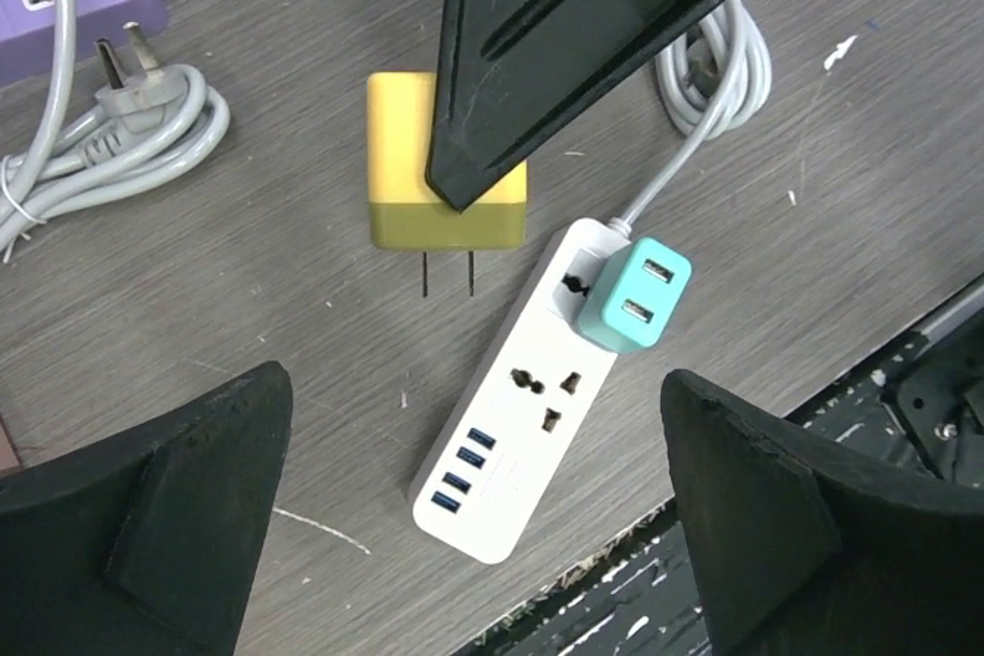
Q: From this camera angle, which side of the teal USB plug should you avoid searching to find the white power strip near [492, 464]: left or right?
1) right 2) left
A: 1) right
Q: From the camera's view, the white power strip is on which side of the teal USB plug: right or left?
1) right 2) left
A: 2) left
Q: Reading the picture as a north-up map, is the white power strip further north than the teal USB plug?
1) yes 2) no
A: 2) no
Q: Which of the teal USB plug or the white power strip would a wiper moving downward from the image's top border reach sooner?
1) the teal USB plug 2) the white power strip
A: 1) the teal USB plug
